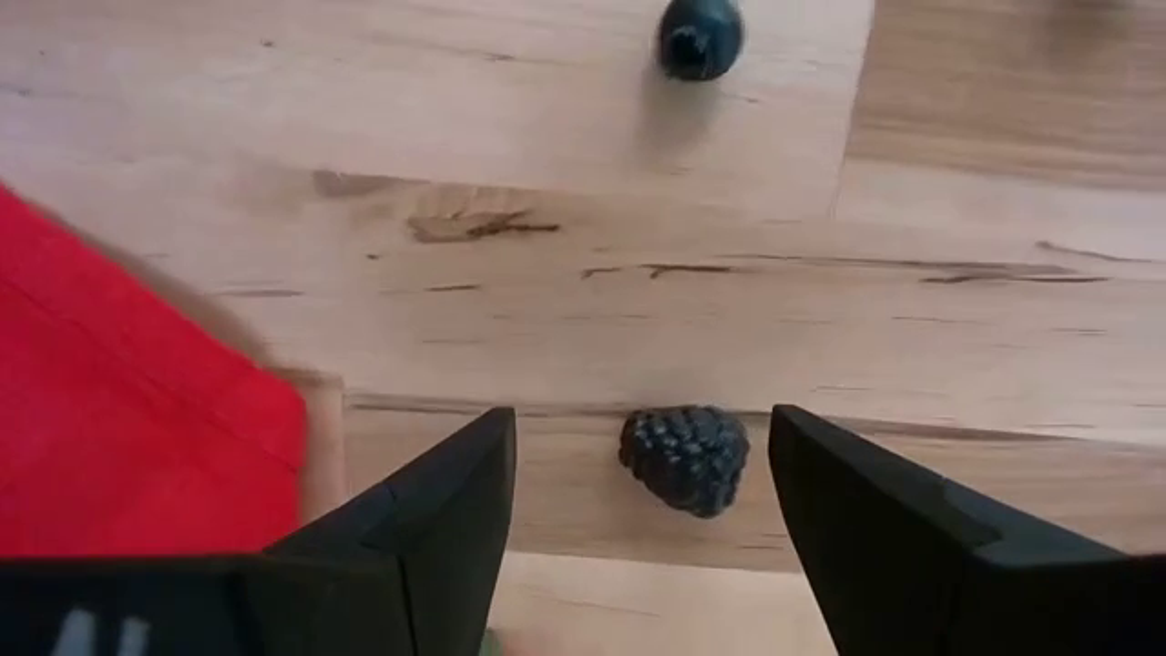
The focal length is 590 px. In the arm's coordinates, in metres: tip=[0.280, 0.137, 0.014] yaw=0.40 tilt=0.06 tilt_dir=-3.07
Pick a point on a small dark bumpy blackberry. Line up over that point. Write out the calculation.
Small dark bumpy blackberry: pixel (687, 458)
Where the gripper would land: (648, 374)
Offset right in the picture ~ 0.008 m
Offset up in the picture ~ -0.010 m
Picture right, in the arm's axes = (cos(yaw), sin(yaw)) = (cos(0.40), sin(0.40)) = (0.921, 0.389)
Picture up, in the arm's axes = (-sin(yaw), cos(yaw)) = (-0.389, 0.921)
Move = offset right * picture right + offset up * picture up = 0.008 * (0.921, 0.389) + (-0.010) * (-0.389, 0.921) = (0.011, -0.006) m
Target = tip + move = (0.280, 0.137) + (0.011, -0.006) = (0.291, 0.131) m
Distance to move = sqrt(0.011**2 + (-0.006)**2) = 0.013 m
Lined up before moving (within 0.02 m)? 0.013 < 0.02, so yes
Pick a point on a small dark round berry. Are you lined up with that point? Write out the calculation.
Small dark round berry: pixel (702, 37)
Where the gripper would land: (648, 374)
Offset right in the picture ~ 0.006 m
Offset up in the picture ~ 0.068 m
Picture right, in the arm's axes = (cos(yaw), sin(yaw)) = (cos(0.40), sin(0.40)) = (0.921, 0.389)
Picture up, in the arm's axes = (-sin(yaw), cos(yaw)) = (-0.389, 0.921)
Move = offset right * picture right + offset up * picture up = 0.006 * (0.921, 0.389) + 0.068 * (-0.389, 0.921) = (-0.021, 0.065) m
Target = tip + move = (0.280, 0.137) + (-0.021, 0.065) = (0.259, 0.202) m
Distance to move = sqrt((-0.021)**2 + 0.065**2) = 0.068 m
Lined up (within 0.02 m)? 0.068 >= 0.02, so no
